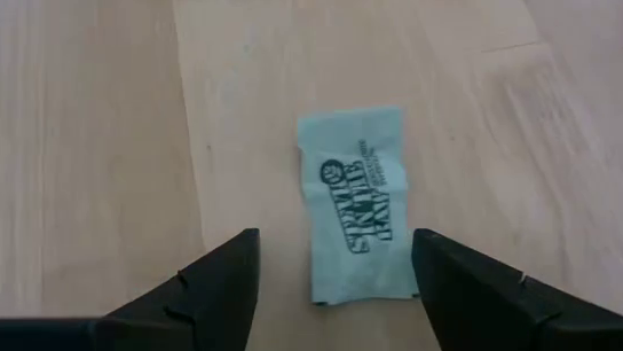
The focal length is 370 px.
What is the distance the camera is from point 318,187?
0.120 m

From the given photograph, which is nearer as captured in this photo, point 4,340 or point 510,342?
point 4,340

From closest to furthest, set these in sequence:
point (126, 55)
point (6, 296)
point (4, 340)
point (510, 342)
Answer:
1. point (4, 340)
2. point (510, 342)
3. point (6, 296)
4. point (126, 55)

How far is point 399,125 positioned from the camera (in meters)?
0.130

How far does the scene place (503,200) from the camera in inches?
4.89

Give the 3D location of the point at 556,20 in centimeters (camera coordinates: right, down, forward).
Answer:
(10.0, -6.3, 15.4)

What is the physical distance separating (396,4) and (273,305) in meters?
0.124

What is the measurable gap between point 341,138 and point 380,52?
0.041 meters

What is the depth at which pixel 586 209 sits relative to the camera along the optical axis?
4.94 inches

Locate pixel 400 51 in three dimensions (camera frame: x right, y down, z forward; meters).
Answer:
(0.034, -0.047, 0.142)

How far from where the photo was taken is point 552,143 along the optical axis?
13.3 cm

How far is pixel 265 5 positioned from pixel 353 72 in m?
0.045

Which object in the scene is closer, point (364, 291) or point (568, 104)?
point (364, 291)

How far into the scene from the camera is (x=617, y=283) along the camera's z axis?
0.385ft

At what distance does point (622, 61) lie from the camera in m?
0.149

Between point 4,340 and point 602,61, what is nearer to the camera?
point 4,340

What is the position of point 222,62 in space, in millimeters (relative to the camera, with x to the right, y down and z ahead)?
(-33, -41, 135)

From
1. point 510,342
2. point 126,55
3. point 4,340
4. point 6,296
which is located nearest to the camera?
point 4,340

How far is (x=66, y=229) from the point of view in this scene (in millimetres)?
110

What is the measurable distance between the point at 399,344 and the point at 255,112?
0.086 m

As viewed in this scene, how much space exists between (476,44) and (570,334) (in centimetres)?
12.2

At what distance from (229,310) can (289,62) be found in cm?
9.3

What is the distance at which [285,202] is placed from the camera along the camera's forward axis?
0.118 meters
